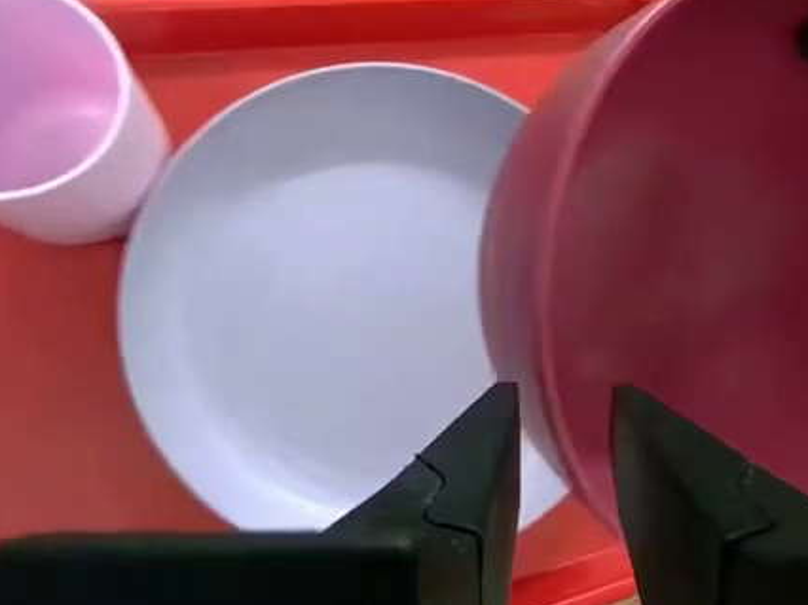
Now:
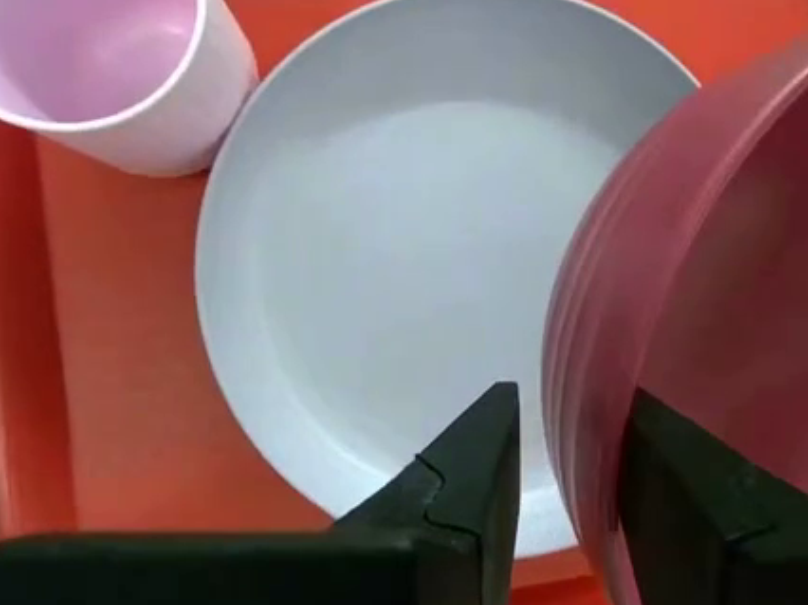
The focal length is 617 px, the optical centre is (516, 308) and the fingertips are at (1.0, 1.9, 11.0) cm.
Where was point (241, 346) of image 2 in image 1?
[170, 396]
